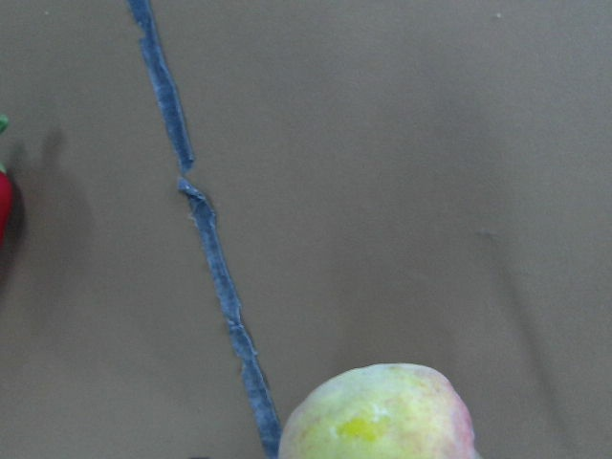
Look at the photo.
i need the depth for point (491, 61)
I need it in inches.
approximately 6.6 in
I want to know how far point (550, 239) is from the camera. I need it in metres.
approximately 0.170 m
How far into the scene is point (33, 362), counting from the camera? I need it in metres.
approximately 0.198 m
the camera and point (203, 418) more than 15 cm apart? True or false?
true
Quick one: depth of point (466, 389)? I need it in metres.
approximately 0.177 m
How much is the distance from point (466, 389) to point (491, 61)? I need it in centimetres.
approximately 12.9 cm
